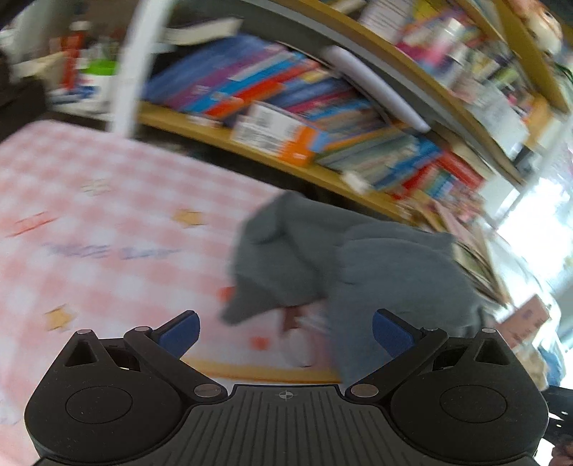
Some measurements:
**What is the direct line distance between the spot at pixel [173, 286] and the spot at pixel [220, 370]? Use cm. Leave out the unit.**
9.4

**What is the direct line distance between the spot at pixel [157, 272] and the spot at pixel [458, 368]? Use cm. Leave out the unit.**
25.9

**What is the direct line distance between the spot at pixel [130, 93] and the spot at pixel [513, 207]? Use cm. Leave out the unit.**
94.6

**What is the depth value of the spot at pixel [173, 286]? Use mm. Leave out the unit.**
245

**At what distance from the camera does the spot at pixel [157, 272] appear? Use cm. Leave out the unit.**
24.7

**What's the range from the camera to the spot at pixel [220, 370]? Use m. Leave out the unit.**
0.209

